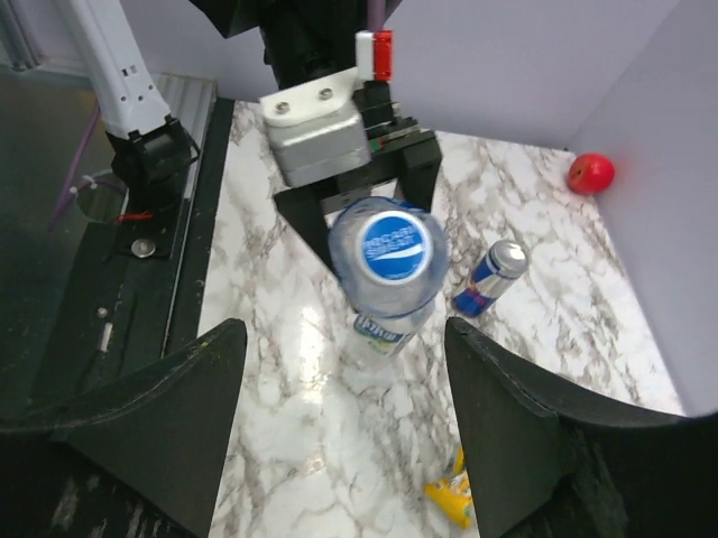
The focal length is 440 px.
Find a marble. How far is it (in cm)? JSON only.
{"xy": [338, 443], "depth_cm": 52.0}
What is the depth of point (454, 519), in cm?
48.5
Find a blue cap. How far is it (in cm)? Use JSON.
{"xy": [395, 243], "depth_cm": 17.2}
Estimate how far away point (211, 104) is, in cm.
77.3
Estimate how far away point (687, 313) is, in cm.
67.5
